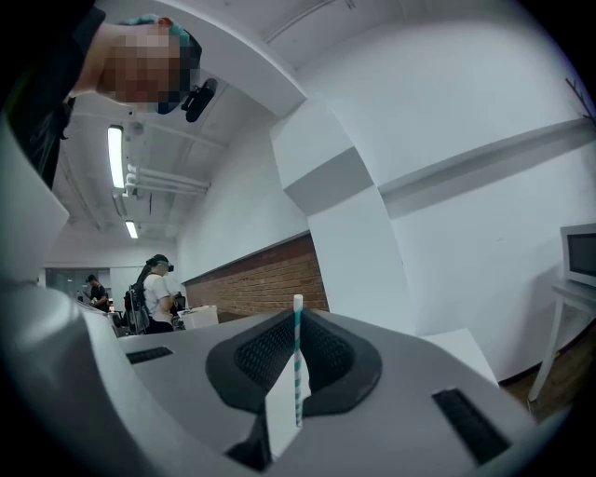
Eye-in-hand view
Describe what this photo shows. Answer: This is a wide fisheye view of an indoor room with white walls and ceiling lights, seen from low down over a gray surface with a dark gripper part in front. A striped straw stands upright near the center. One person leans in at the top left, and others are farther back in the room.
I'd like to know which is nearer the camera: the teal-and-white striped straw at [297, 320] or the spot at [315, 170]. Answer: the teal-and-white striped straw at [297, 320]
What depth does the camera see the spot at [219, 275] at? Answer: ~195.6 centimetres
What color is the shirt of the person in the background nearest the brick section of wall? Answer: White
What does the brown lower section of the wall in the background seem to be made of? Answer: It seems to be made of bricks.
What's the camera depth reading for the spot at [365, 132]? Answer: ~61.7 centimetres
How far does the teal-and-white striped straw at [297, 320] sit from the spot at [196, 148]? Answer: ~253.4 centimetres
